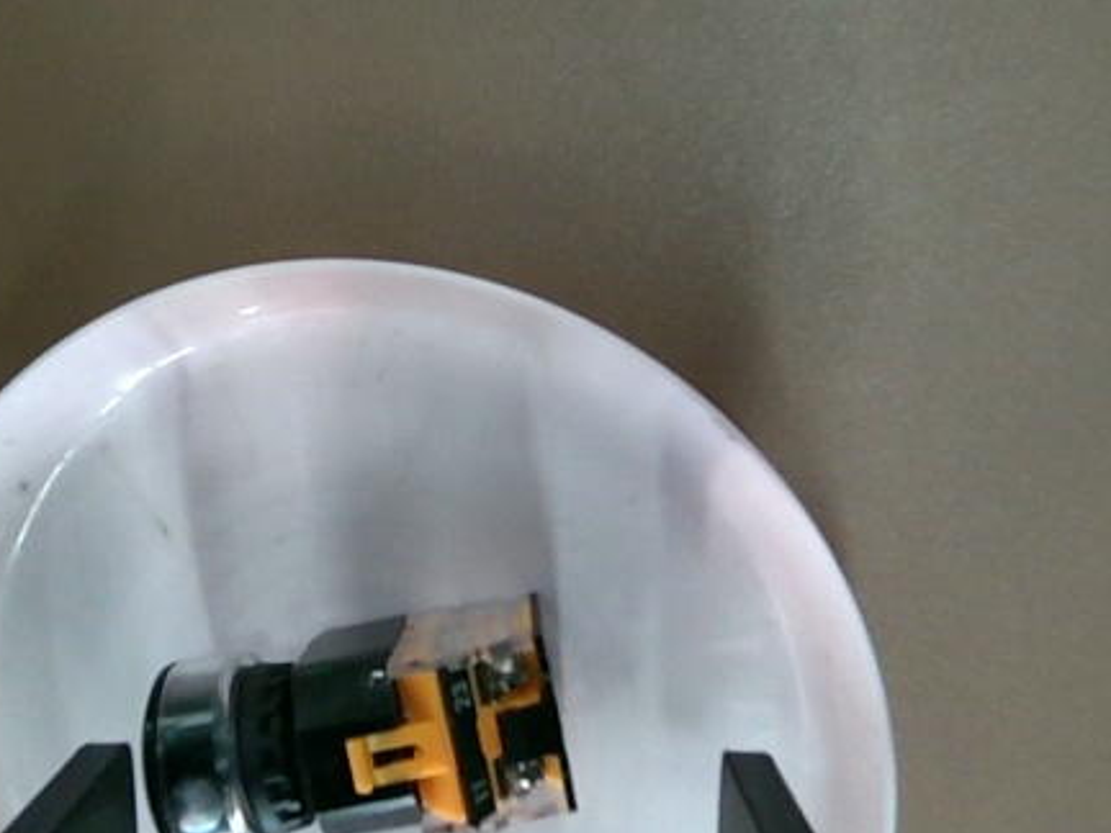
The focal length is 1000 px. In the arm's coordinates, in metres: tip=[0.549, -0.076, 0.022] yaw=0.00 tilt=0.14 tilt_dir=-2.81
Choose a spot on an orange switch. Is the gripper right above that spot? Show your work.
Orange switch: at (369, 744)
Going straight down, the gripper lands at: (437, 775)
Error right in the picture ≈ -0.007 m
Error up in the picture ≈ 0.012 m
Picture right, in the arm's axes = (cos(yaw), sin(yaw)) = (cos(0.00), sin(0.00)) = (1.000, 0.000)
Picture up, in the arm's axes = (-sin(yaw), cos(yaw)) = (0.000, 1.000)
Move = error right × picture right + error up × picture up = -0.007 × (1.000, 0.000) + 0.012 × (0.000, 1.000) = (-0.007, 0.012) m
New position = tip + move = (0.549, -0.076) + (-0.007, 0.012) = (0.542, -0.064) m
Distance to move = √((-0.007)² + 0.012²) = 0.014 m
Lined up (within 0.02 m)? 0.014 < 0.02, so yes
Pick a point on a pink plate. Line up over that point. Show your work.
Pink plate: at (88, 510)
Going straight down, the gripper lands at: (437, 775)
Error right in the picture ≈ -0.070 m
Error up in the picture ≈ 0.038 m
Picture right, in the arm's axes = (cos(yaw), sin(yaw)) = (cos(0.00), sin(0.00)) = (1.000, 0.000)
Picture up, in the arm's axes = (-sin(yaw), cos(yaw)) = (0.000, 1.000)
Move = error right × picture right + error up × picture up = -0.070 × (1.000, 0.000) + 0.038 × (0.000, 1.000) = (-0.070, 0.038) m
New position = tip + move = (0.549, -0.076) + (-0.070, 0.038) = (0.479, -0.038) m
Distance to move = √((-0.070)² + 0.038²) = 0.080 m
Already lined up (within 0.02 m)? 0.080 ≥ 0.02, so no
